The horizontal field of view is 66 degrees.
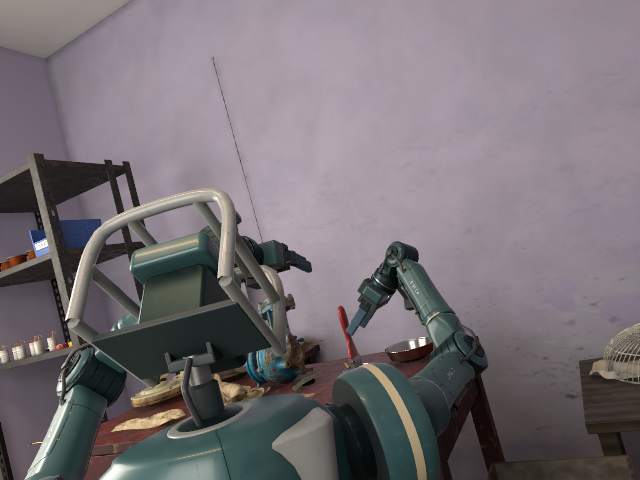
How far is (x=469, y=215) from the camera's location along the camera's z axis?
1.912 m

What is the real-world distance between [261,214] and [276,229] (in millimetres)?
107

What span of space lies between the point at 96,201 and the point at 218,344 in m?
2.531

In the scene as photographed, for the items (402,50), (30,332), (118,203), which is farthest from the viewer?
(30,332)

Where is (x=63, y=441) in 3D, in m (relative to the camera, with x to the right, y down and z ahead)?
(-0.338, 0.266, 0.653)

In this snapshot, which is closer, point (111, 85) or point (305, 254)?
point (305, 254)

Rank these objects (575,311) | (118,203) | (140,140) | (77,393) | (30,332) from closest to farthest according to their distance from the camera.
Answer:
(77,393), (575,311), (118,203), (30,332), (140,140)

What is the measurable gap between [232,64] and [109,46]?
0.831 metres

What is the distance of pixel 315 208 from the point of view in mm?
2202

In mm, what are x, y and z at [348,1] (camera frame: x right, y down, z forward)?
(119, -995, 2065)

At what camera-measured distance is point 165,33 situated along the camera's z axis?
2.504m

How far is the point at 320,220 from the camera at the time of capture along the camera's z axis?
219.5 centimetres

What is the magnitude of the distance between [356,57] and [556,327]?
4.331 ft

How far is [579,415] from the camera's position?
1.792 metres

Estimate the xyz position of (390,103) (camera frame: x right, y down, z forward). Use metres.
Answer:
(0.287, -0.556, 2.018)

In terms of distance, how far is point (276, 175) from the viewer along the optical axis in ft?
7.473

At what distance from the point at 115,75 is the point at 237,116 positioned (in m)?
0.842

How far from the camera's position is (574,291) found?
1770 mm

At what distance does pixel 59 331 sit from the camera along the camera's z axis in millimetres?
2552

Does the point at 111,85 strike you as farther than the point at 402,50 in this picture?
Yes

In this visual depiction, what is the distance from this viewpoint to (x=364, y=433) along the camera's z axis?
2.014 ft

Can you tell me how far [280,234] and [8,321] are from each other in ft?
4.455

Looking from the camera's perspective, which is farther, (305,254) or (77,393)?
(305,254)
